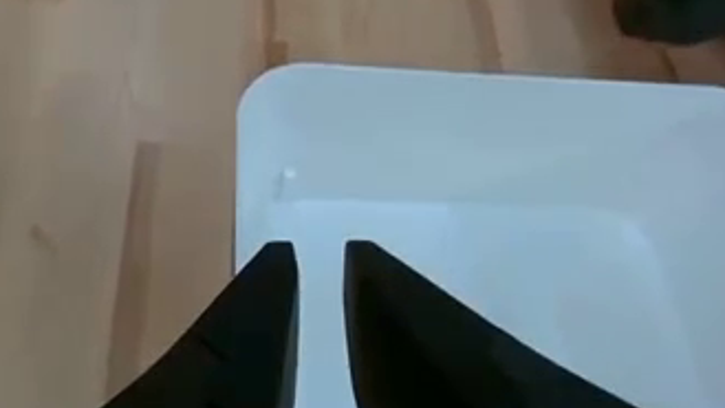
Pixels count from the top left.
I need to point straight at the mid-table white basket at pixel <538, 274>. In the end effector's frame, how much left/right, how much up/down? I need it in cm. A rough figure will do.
It's 10 cm right and 9 cm down in the gripper's frame.
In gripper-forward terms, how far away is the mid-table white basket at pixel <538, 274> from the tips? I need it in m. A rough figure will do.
That'd be 0.16 m.
